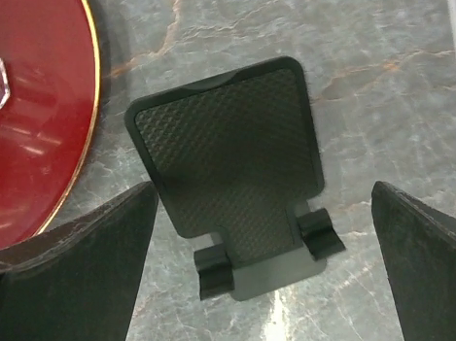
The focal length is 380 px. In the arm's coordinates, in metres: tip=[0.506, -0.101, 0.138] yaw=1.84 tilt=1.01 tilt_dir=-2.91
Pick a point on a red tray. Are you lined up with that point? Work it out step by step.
Red tray: at (24, 10)
Spot straight below the gripper: (262, 192)
Gap right in the picture ~ -0.166 m
Gap up in the picture ~ 0.133 m
Picture right, in the arm's axes = (cos(yaw), sin(yaw)) = (cos(1.84), sin(1.84)) = (-0.266, 0.964)
Picture up, in the arm's axes = (-sin(yaw), cos(yaw)) = (-0.964, -0.266)
Move = gap right * picture right + gap up * picture up = -0.166 * (-0.266, 0.964) + 0.133 * (-0.964, -0.266) = (-0.084, -0.195) m
Target = tip + move = (0.506, -0.101) + (-0.084, -0.195) = (0.422, -0.296) m
Distance to move = sqrt((-0.084)**2 + (-0.195)**2) = 0.212 m
Lined up (within 0.02 m)? 0.212 >= 0.02, so no
